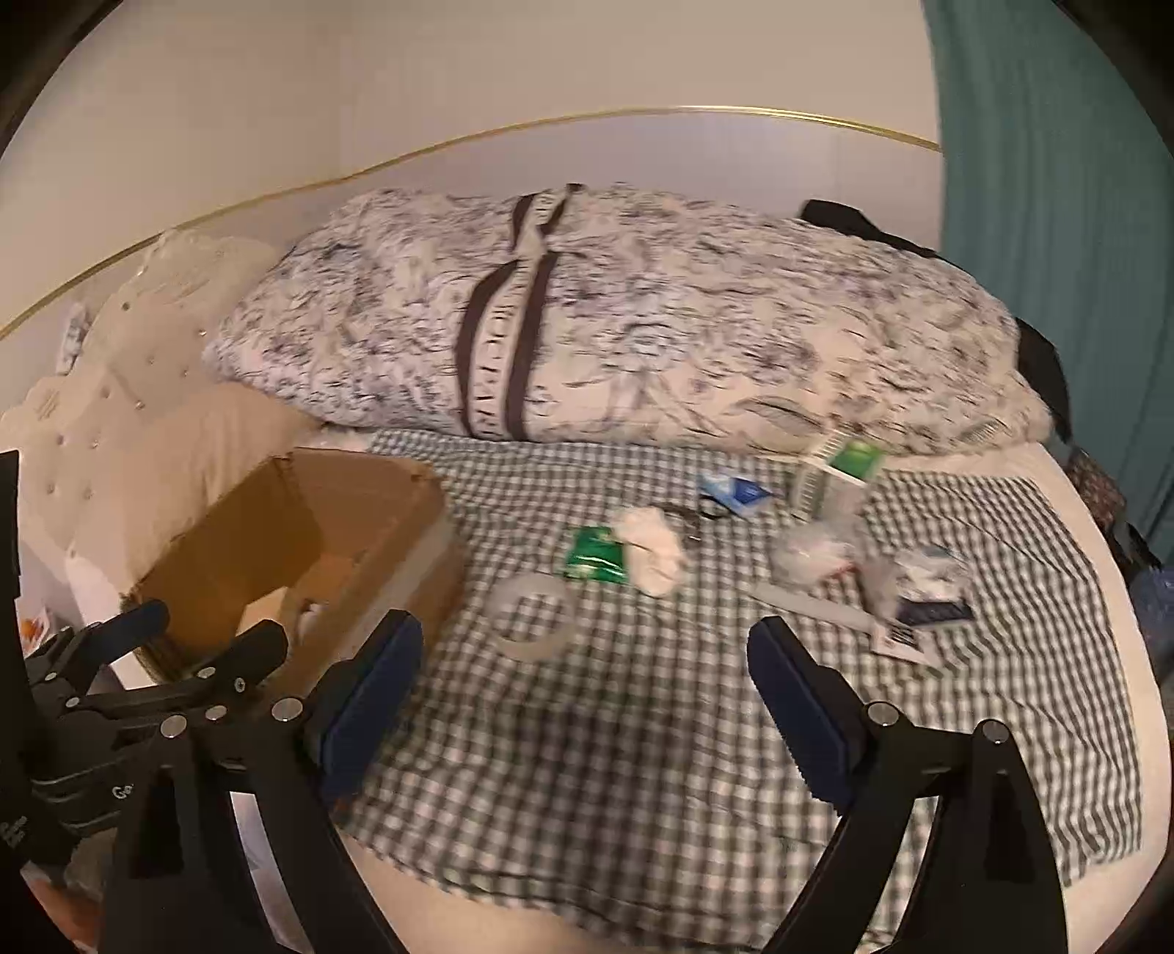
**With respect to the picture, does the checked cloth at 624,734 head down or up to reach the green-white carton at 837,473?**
up

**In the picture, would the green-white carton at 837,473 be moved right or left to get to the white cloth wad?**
left

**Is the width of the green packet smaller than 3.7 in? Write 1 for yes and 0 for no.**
1

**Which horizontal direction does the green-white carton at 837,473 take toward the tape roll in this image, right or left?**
left

